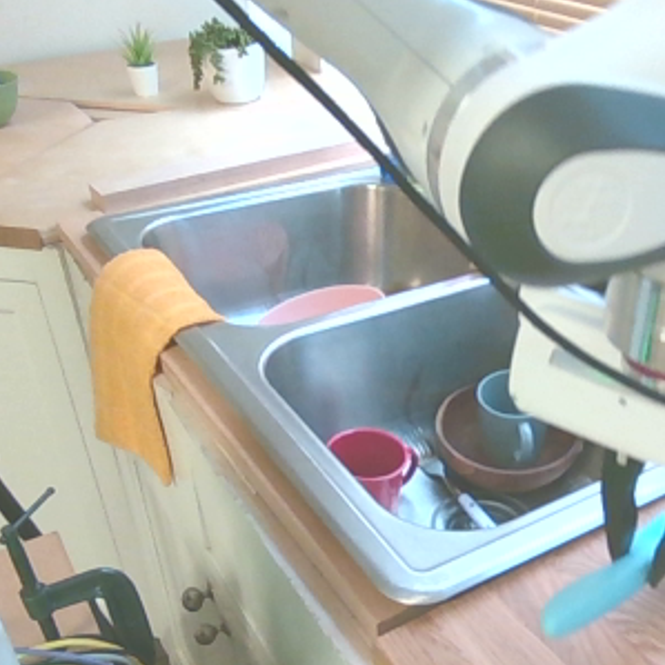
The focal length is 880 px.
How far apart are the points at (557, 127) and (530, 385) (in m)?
0.21
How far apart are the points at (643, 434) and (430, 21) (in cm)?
24.0
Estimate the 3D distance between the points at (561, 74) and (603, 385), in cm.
19.6
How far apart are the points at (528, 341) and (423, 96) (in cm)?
16.1
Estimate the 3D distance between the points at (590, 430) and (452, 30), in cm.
22.8
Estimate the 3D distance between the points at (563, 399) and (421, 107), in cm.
19.1
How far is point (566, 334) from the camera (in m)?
0.49
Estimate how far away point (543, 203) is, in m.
0.34
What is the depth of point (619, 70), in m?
0.34
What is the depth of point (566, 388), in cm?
51.0
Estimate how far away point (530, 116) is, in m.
0.33
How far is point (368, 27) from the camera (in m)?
0.40
